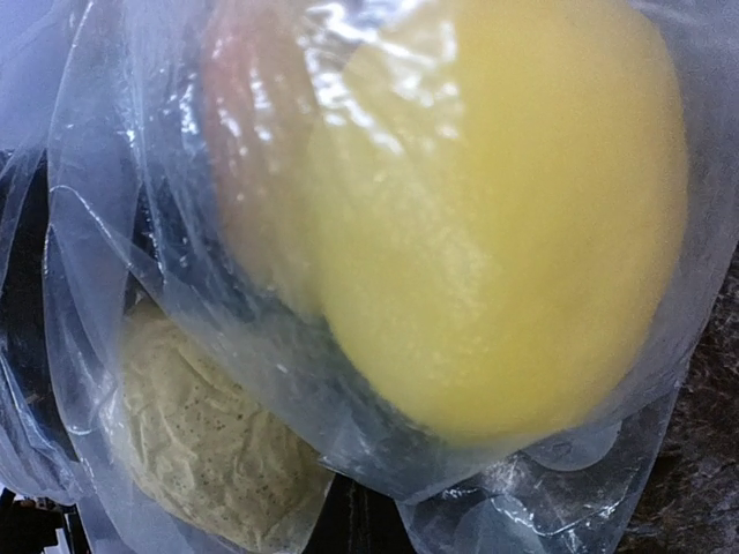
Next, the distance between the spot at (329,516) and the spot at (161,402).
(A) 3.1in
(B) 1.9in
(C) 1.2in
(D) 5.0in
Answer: B
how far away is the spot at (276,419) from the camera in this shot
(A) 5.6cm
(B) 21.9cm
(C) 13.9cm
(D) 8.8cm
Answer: D
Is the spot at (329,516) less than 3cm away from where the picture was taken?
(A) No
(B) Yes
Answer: A
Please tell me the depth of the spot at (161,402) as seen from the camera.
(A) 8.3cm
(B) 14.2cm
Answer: A
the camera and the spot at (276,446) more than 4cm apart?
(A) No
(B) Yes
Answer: B
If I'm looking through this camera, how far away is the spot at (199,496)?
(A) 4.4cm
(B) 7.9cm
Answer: B
